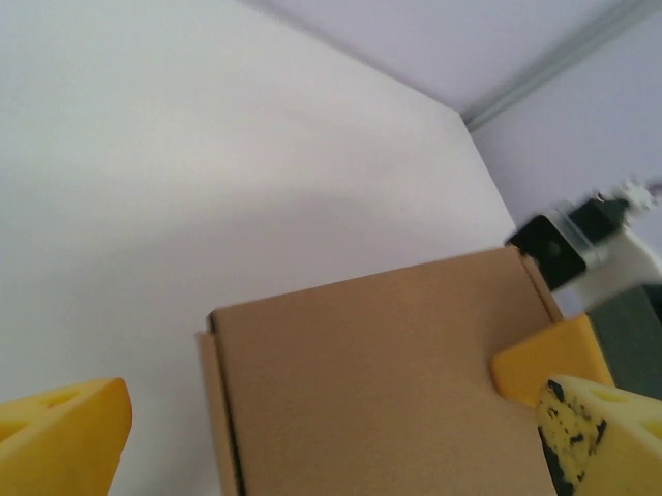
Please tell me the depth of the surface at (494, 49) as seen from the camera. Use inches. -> The depth is 24.4 in.
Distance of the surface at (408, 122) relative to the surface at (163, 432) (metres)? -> Roughly 0.494 m.
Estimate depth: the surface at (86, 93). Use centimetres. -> I'd estimate 23.6 cm.
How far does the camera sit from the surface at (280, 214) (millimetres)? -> It's roughly 305 mm from the lens.
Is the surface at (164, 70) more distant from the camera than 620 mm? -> No
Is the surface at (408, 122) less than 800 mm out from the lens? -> Yes
